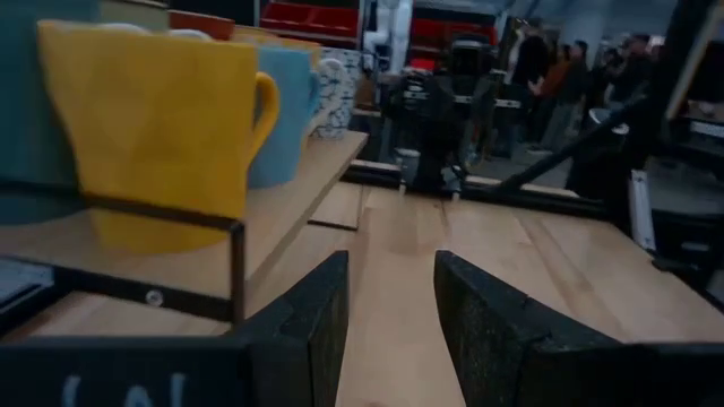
The arm brings its fingertips to the mug at column 152, row 92 by translating the gripper 0.09 metres to the left, 0.05 metres up and 0.05 metres forward.
Lining my fingers up with the handle at column 265, row 123 takes a sideways move of 0.07 metres to the left.
Measured along the approach axis, the fingertips are short of the handle at column 265, row 123 by 0.14 metres.
